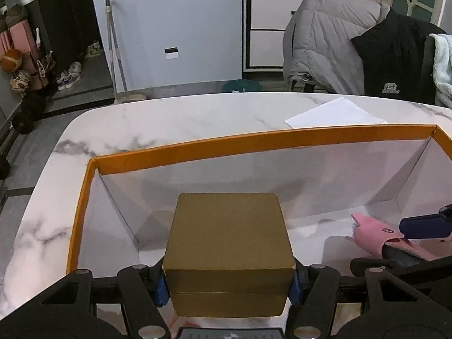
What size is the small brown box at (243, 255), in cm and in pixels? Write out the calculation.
Real size: about 5.5 cm
Edge pixels: (165, 255), (292, 255)
Size in pixels = 292 - 165 = 127 px
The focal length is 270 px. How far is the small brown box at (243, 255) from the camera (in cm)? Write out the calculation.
Depth = focal length * real size / size in pixels = 270 * 5.5 / 127 = 11.7 cm
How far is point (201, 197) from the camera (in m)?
0.142
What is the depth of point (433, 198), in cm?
20.3
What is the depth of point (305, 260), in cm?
23.0
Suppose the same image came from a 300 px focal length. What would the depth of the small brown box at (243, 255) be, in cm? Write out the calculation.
Depth = focal length * real size / size in pixels = 300 * 5.5 / 127 = 13.0 cm
